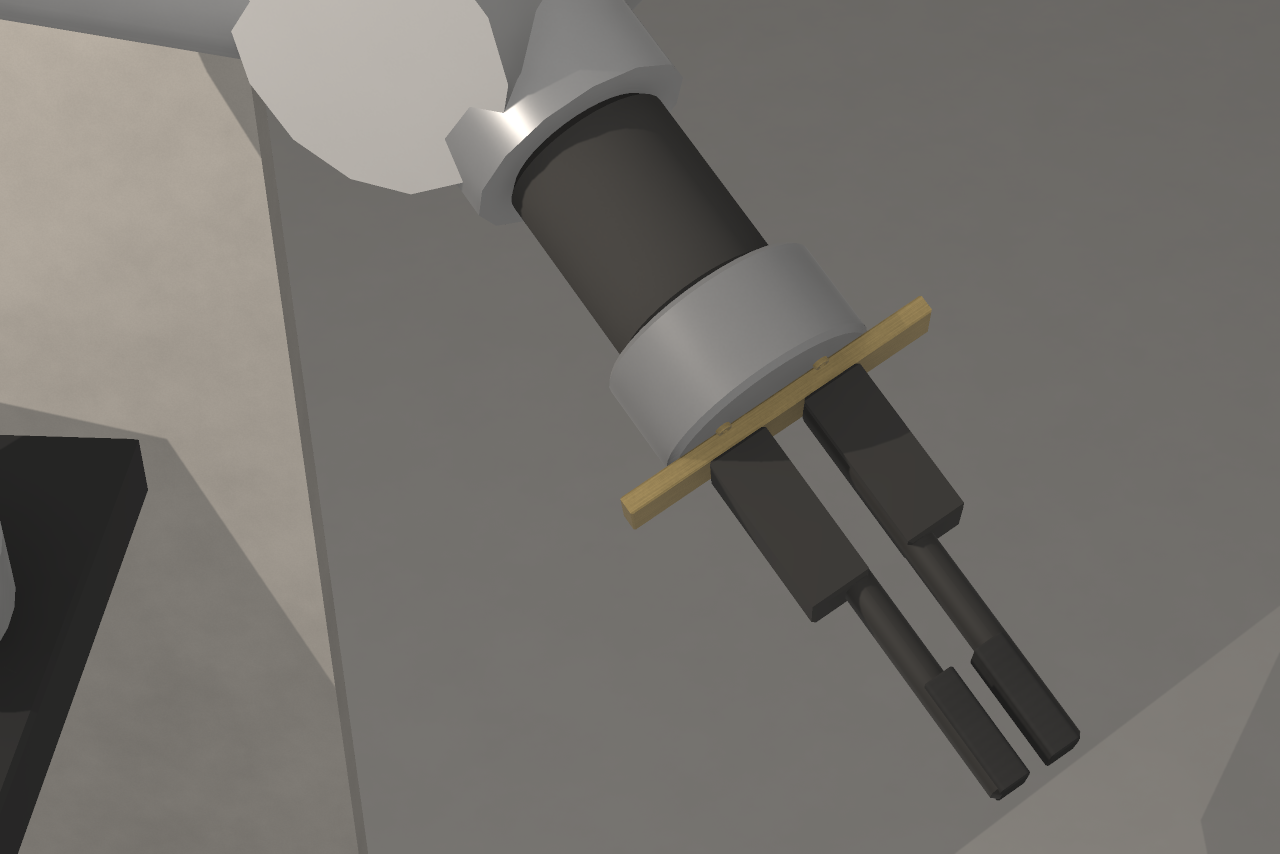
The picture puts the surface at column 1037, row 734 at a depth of 75.9 cm.
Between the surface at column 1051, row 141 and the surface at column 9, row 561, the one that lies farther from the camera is the surface at column 1051, row 141.
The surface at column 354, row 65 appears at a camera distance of 80.8 cm.
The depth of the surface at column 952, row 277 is 261.8 cm.
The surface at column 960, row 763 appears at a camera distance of 211.3 cm.
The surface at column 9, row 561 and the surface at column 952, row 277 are 169.7 cm apart.
